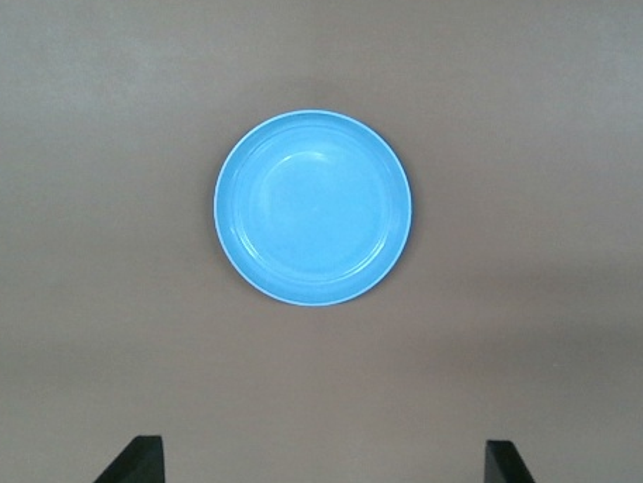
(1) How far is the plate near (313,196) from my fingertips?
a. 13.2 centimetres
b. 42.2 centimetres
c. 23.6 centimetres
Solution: b. 42.2 centimetres
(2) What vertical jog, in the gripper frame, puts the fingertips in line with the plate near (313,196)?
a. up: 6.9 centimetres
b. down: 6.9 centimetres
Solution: a. up: 6.9 centimetres
